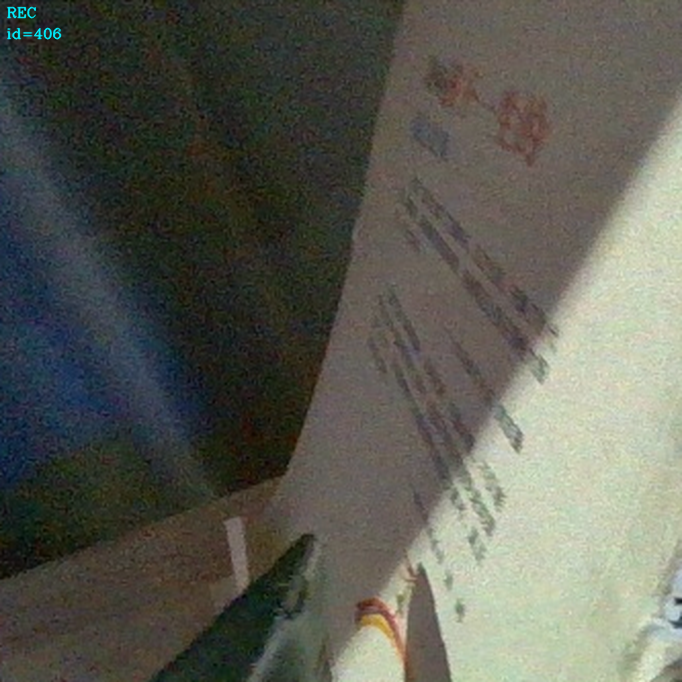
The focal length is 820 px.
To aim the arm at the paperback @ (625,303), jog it 0.01 m to the right and 0.04 m up.
